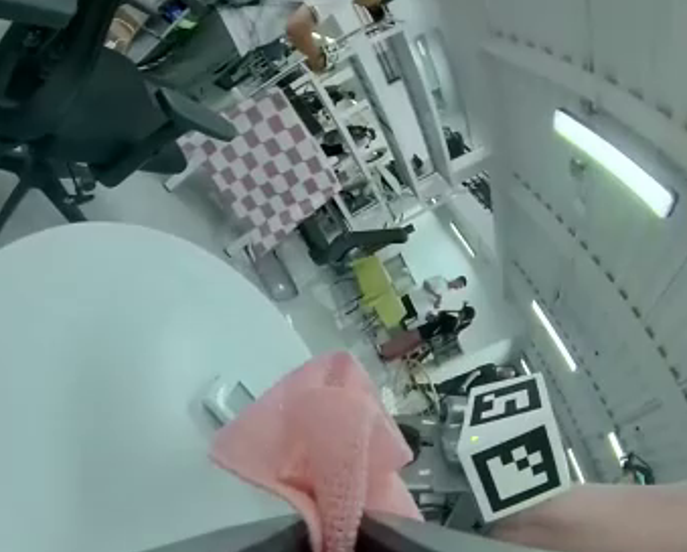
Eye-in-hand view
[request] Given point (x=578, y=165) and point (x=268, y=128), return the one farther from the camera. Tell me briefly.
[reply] Point (x=578, y=165) sits farther back.
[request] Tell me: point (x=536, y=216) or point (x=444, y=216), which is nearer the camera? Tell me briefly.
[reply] Point (x=536, y=216).
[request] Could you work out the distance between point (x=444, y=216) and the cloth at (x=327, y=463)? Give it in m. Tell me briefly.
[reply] I'd say 5.15 m.
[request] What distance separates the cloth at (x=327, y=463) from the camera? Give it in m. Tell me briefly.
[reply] 0.08 m, roughly.
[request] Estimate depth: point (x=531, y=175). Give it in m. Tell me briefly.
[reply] The depth is 3.46 m.
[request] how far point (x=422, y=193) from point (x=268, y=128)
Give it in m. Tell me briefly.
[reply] It's about 2.82 m.
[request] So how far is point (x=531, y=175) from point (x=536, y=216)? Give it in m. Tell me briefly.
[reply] I'd say 0.54 m.
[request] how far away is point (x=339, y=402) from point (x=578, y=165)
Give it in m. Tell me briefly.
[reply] About 2.98 m.
